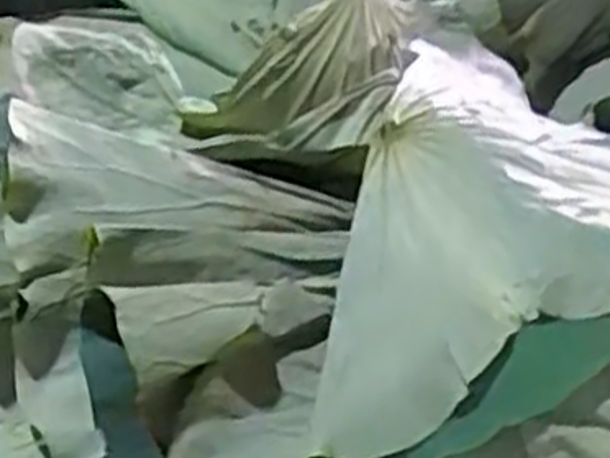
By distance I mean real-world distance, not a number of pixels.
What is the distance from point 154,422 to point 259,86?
317mm

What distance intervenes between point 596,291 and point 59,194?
1.189 feet

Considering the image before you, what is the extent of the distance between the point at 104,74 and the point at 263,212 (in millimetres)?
237

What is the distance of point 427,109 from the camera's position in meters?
0.816

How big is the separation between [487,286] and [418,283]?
1.77 inches

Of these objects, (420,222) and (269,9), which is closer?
(420,222)

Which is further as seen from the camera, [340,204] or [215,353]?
[340,204]

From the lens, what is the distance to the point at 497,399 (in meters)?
0.668

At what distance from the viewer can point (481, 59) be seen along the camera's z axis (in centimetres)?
98.1

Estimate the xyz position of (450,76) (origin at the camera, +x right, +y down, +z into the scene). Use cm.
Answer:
(11.0, -11.6, 83.2)

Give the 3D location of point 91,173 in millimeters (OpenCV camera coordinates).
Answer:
(-148, -39, 751)

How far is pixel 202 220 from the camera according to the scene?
778 millimetres

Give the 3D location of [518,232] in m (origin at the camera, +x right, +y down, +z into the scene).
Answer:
(0.142, 0.002, 0.731)

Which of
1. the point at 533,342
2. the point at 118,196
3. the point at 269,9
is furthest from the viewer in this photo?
the point at 269,9

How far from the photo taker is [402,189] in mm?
763

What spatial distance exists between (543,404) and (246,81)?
393 mm

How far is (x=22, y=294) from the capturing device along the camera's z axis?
2.353 feet

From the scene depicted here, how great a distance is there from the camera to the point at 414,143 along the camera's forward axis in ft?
2.609

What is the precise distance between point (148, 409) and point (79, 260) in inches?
4.34

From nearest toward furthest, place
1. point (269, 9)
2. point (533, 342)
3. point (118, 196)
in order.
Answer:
point (533, 342), point (118, 196), point (269, 9)

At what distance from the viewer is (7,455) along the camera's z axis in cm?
70.4

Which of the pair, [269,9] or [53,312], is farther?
[269,9]

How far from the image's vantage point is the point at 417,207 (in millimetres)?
749
